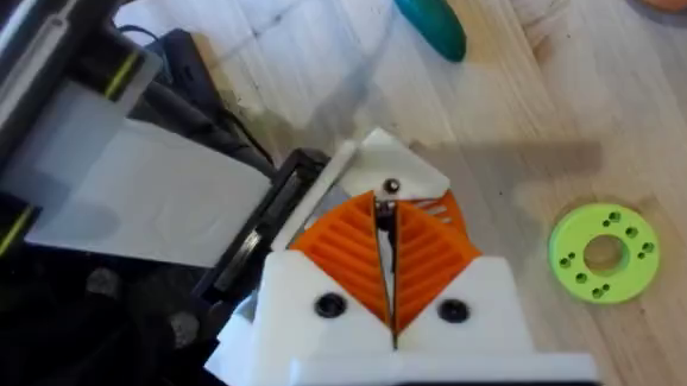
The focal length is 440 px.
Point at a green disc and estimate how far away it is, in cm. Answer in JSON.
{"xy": [603, 286], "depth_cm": 38.8}
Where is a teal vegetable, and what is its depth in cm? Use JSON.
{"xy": [426, 10], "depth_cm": 37.6}
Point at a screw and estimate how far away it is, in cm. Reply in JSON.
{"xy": [331, 302], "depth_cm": 14.4}
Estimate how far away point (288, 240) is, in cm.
23.0
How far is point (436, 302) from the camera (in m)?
0.148
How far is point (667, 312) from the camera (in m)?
0.394
